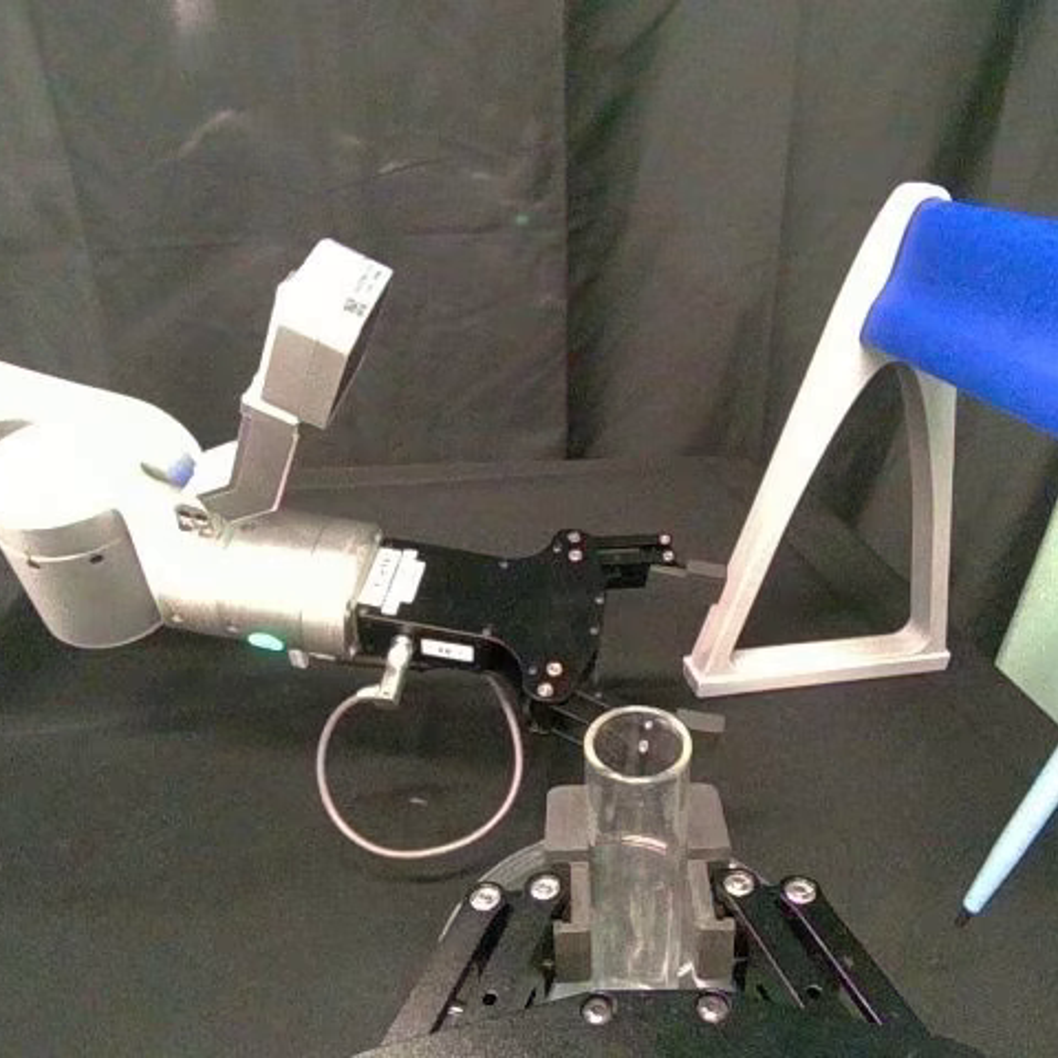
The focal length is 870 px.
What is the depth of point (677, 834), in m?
0.138
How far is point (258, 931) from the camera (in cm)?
34.6
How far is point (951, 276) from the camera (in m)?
0.367
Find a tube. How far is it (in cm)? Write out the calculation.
Location: (635, 748)
Edges: (591, 847), (686, 847)
Size in pixels = 686 − 591 = 95 px
Physical size ≈ 1.5 cm
Distance from the camera = focal length × physical size / size in pixels = 870 × 1.5 / 95 = 13.7 cm
